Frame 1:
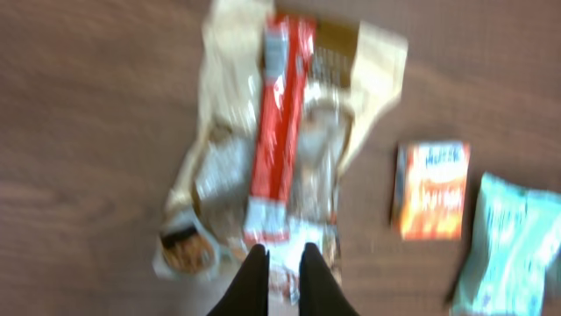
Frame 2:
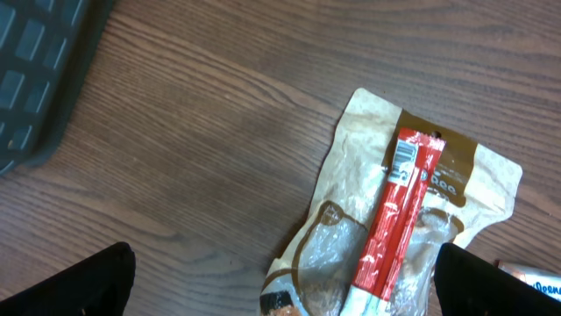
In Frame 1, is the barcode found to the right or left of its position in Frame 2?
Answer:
Left.
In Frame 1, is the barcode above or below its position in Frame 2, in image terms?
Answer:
Above.
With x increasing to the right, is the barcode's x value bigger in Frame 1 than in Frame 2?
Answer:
No.
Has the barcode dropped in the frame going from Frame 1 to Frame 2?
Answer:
Yes.
